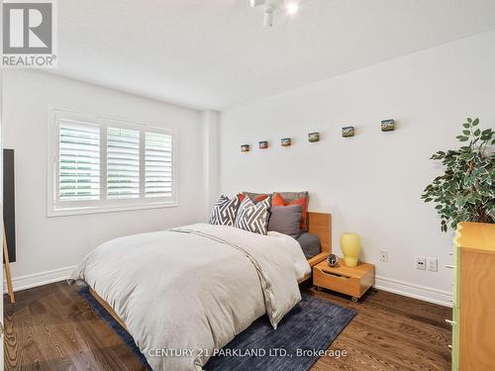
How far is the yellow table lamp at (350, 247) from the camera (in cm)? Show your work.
Edge pixels: (350, 232), (350, 267)
Real size ~ 35.9 cm
Size in the image = 267 - 232 = 35 px
Focal length ~ 260 px
Distance = focal length * real size / size in the image = 260 * 35.9 / 35 = 266.7 cm
